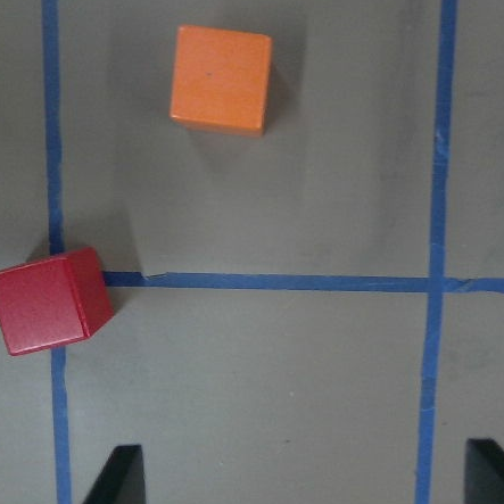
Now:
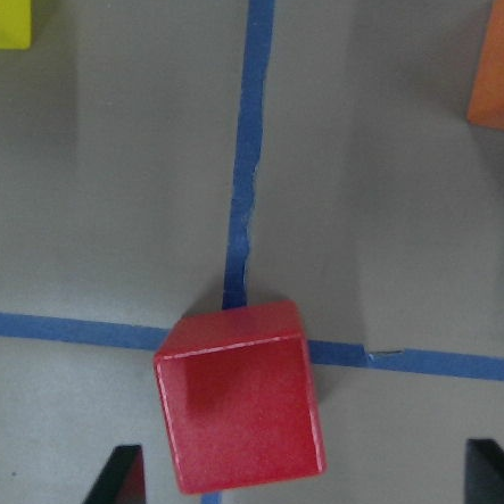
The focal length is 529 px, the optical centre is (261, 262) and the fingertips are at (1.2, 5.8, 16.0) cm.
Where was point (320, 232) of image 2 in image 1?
[105, 203]
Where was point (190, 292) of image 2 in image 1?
[27, 246]
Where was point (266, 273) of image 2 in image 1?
[75, 231]
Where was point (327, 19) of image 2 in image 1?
[95, 72]
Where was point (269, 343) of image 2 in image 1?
[48, 262]
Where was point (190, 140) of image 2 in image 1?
[18, 152]
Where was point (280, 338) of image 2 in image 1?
[53, 259]
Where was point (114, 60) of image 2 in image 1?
out of view
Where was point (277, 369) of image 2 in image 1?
[55, 277]
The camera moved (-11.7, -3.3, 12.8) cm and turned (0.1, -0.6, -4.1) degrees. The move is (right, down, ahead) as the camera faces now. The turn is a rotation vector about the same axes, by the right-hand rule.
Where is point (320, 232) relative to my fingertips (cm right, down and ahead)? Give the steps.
In image 1: (105, 203)
Lens distortion: small
With the camera's turn undone = (105, 203) rotated by (-0.1, 0.6, 4.1) degrees = (116, 193)
Parallax in x = 116 − 320 = -204 px
Pixels from centre = 116 − 261 = -145 px
Depth = (focal length × move right − pixels from centre × move ahead) / parallax = (529 × (-11.7) − (-145) × 12.8) / (-204) = (-6189.3 − (-1856)) / (-204) = -4333.3 / (-204) = 21.2 cm
Right of the camera = (x − centre x) × depth / focal length = (320 − 261) × 21.2 / 529 = 2.4 cm
Down from the camera = (y − centre y) × depth / focal length = (232 − 262) × 21.2 / 529 = -1.2 cm
Offset = (right, down, depth) − fingertips = (2.4, -1.2, 21.2) − (1.2, 5.8, 16.0) = (1.2, -7.0, 5.2) cm
Between the fingers? no
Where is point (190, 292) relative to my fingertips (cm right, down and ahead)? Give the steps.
In image 1: (27, 246)
Lens distortion: small
With the camera's turn undone = (27, 246) rotated by (-0.1, 0.6, 4.1) degrees = (35, 231)
Parallax in x = 35 − 190 = -155 px
Pixels from centre = 35 − 261 = -226 px
Depth = (focal length × move right − pixels from centre × move ahead) / parallax = (529 × (-11.7) − (-226) × 12.8) / (-155) = (-6189.3 − (-2892.8)) / (-155) = -3296.5 / (-155) = 21.3 cm
Right of the camera = (x − centre x) × depth / focal length = (190 − 261) × 21.3 / 529 = -2.9 cm
Down from the camera = (y − centre y) × depth / focal length = (292 − 262) × 21.3 / 529 = 1.2 cm
Offset = (right, down, depth) − fingertips = (-2.9, 1.2, 21.3) − (1.2, 5.8, 16.0) = (-4.1, -4.6, 5.3) cm
Between the fingers? no
